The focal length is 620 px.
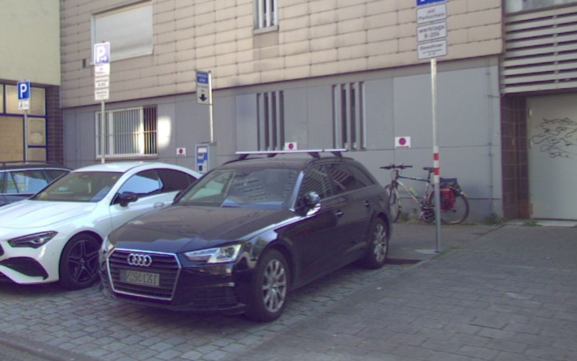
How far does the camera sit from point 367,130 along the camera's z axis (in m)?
12.9

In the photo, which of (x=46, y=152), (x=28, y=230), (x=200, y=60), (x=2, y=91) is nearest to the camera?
(x=28, y=230)

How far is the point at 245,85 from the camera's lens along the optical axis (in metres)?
14.1

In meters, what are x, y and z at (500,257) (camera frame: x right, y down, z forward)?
(2.61, 0.93, 8.49)

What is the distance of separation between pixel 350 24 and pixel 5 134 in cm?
1846

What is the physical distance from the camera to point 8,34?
16.0 meters

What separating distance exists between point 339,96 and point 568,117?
4.02 meters

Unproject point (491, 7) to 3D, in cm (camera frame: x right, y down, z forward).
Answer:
(344, -292, 1147)

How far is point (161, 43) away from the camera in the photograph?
50.4 ft

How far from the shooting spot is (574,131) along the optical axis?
12.0m

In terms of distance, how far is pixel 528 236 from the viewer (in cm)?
1018

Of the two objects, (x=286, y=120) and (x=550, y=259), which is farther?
(x=286, y=120)

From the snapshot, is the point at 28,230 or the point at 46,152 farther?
the point at 46,152

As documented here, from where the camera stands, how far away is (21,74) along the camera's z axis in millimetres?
16336

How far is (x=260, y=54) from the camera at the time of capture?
13.9 metres

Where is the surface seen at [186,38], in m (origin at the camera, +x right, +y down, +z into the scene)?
(-2.51, -3.40, 14.95)

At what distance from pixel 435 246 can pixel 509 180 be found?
3.34 m

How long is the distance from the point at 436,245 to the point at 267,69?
611 centimetres

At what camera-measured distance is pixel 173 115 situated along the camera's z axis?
15.4m

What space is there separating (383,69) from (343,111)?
1140 millimetres

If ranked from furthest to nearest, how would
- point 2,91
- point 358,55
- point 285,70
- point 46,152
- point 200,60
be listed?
point 46,152 → point 2,91 → point 200,60 → point 285,70 → point 358,55

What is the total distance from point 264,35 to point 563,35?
5699 millimetres

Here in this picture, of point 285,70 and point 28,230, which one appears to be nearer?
point 28,230
